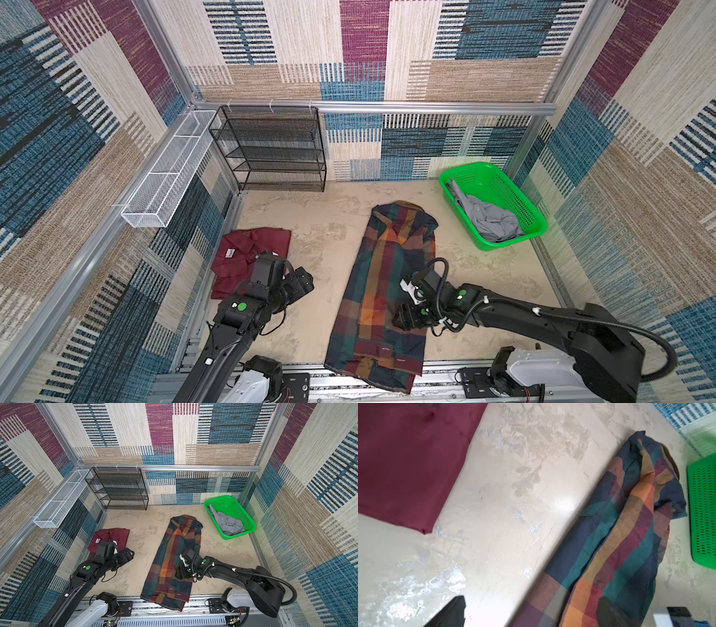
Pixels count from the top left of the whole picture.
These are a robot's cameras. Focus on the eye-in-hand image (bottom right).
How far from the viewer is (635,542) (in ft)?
1.119

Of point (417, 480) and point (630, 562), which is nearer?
point (417, 480)

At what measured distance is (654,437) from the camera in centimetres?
47.6

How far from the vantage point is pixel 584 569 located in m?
0.292

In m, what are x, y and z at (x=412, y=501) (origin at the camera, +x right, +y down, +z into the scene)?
(-0.147, -0.015, 0.180)

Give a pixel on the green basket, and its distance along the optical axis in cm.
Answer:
(707, 501), 48.2 cm

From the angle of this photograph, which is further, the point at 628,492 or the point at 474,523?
the point at 628,492

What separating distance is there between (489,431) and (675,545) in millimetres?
573

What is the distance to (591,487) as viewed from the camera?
0.347 metres

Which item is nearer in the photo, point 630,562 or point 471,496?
point 471,496

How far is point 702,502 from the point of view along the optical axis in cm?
49.3

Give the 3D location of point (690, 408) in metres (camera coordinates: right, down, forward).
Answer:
(0.467, -0.302, 0.502)

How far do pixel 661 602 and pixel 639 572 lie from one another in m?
0.173

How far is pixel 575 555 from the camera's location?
28.4 centimetres

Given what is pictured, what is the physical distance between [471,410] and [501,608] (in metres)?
0.274

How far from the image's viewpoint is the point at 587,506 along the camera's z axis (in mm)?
322

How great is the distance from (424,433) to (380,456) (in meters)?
0.053

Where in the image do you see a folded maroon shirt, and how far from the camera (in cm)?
[387, 447], 17.4 cm

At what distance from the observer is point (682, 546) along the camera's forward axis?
0.498 meters
